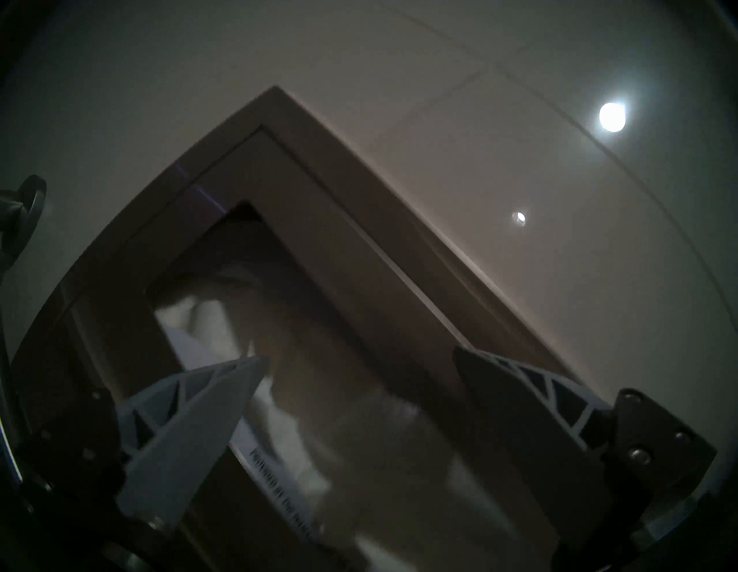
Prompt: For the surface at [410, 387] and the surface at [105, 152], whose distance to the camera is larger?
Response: surface at [105, 152]

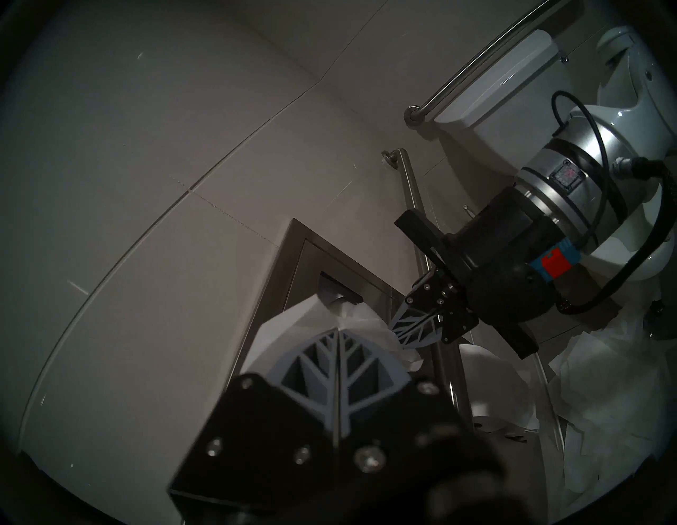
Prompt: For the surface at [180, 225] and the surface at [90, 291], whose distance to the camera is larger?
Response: surface at [180, 225]

